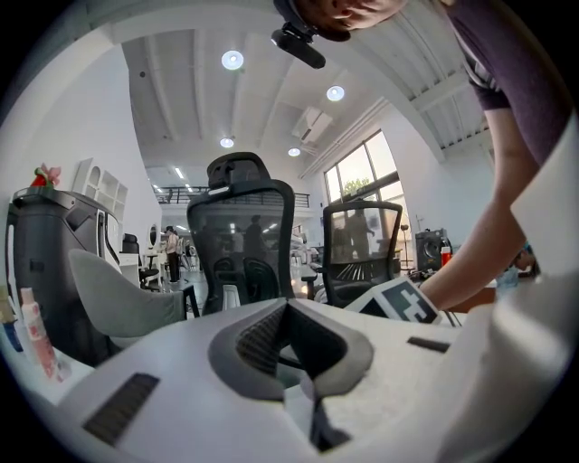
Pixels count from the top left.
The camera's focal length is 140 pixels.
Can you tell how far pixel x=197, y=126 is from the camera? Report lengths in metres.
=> 3.754m
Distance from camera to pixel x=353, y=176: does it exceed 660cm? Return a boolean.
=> false
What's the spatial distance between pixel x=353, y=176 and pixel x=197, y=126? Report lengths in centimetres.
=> 625.2cm
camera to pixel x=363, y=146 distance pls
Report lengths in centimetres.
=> 409.2cm
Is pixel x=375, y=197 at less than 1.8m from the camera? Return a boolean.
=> false
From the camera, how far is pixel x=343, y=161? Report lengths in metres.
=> 5.120m
